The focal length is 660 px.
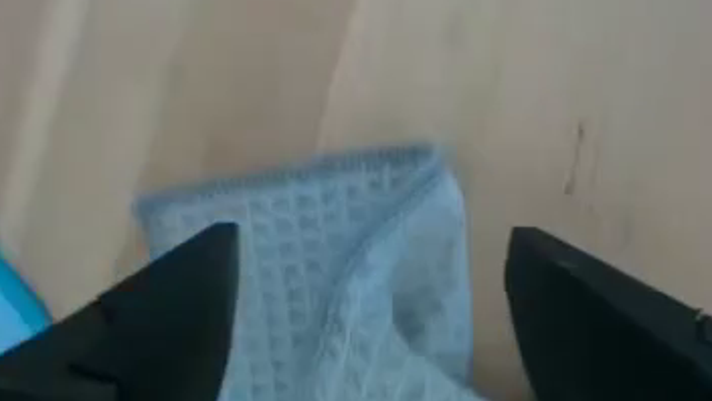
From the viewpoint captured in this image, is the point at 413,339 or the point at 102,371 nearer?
the point at 102,371

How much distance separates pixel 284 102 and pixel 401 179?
42 mm

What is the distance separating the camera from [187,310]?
0.246ft

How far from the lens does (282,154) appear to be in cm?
19.6

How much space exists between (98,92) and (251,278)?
0.247 ft

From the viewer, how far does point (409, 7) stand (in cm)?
19.0

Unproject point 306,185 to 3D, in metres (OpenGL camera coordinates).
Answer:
(-0.015, 0.005, -0.195)

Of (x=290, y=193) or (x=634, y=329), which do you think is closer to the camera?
(x=634, y=329)

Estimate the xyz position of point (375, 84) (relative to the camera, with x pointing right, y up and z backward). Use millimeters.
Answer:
(5, 35, -193)

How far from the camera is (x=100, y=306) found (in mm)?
74

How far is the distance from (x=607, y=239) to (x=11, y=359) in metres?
0.166

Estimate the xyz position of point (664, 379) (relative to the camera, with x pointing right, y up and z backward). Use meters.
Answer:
(0.030, -0.017, -0.067)

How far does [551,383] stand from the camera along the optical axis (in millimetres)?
93

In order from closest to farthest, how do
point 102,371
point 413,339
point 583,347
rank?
point 102,371 → point 583,347 → point 413,339

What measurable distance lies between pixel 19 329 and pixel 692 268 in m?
0.200

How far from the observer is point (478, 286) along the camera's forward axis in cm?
19.6

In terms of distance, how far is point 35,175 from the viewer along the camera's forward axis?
0.663ft

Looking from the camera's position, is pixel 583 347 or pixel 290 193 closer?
pixel 583 347

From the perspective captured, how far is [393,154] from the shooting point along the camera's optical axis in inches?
7.62

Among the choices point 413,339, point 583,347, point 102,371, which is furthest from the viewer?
point 413,339

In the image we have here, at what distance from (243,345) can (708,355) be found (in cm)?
15.3

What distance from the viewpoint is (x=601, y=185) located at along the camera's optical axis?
0.191m
